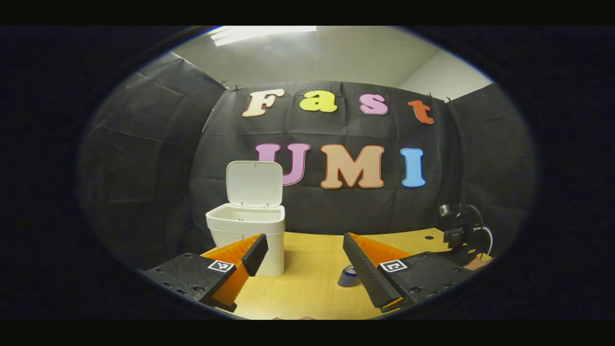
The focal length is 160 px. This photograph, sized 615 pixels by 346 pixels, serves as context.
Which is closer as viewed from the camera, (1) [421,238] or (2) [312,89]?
(1) [421,238]

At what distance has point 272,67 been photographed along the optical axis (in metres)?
1.534

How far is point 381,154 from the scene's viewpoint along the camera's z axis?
0.753m

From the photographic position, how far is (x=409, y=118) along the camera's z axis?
721 mm

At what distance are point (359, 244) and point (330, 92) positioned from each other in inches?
39.25

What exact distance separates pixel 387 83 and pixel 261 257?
8.125 ft

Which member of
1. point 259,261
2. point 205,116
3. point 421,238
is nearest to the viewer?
point 259,261

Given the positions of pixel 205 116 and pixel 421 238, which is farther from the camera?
pixel 205 116

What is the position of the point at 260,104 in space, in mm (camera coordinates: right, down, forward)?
(-314, -537, 883)

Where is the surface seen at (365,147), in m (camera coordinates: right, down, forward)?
(0.315, -0.167, 0.763)

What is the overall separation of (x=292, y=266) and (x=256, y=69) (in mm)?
2379

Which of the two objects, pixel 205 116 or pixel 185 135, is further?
pixel 205 116

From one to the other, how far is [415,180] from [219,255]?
0.930 meters

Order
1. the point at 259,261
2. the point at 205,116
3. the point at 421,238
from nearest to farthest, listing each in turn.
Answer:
the point at 259,261 < the point at 421,238 < the point at 205,116

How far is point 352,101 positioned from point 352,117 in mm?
142

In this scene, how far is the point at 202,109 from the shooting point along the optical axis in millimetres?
778

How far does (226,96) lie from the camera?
2.917ft

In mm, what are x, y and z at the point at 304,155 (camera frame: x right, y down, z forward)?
(-17, -114, 812)

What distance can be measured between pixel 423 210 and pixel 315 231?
2.229ft

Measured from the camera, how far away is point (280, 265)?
0.362m

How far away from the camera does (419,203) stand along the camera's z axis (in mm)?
704

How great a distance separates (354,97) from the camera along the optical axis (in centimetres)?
81.5

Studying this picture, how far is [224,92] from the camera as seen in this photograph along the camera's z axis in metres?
0.924
